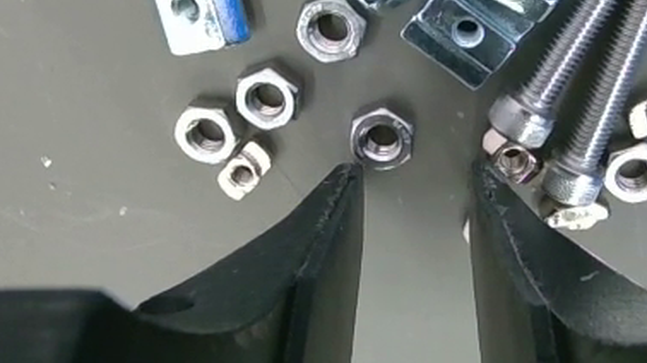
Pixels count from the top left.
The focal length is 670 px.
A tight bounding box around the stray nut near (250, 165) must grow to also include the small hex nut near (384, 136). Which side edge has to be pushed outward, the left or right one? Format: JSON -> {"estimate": "right"}
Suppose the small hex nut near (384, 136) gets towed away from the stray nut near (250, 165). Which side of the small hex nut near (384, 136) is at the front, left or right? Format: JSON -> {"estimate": "right"}
